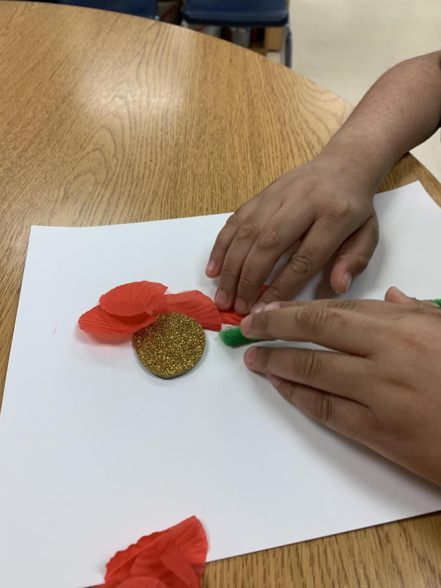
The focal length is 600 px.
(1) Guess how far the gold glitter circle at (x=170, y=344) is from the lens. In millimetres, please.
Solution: 393 millimetres
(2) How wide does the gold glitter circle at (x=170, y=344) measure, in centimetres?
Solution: 4.6 centimetres
